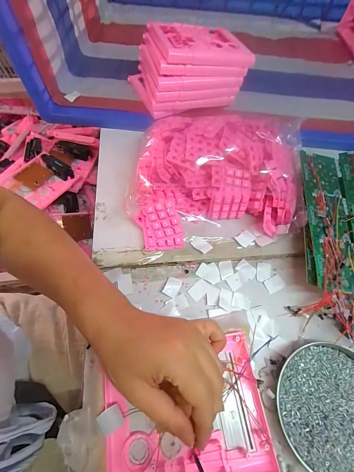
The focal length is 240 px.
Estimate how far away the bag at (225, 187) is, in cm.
37.7
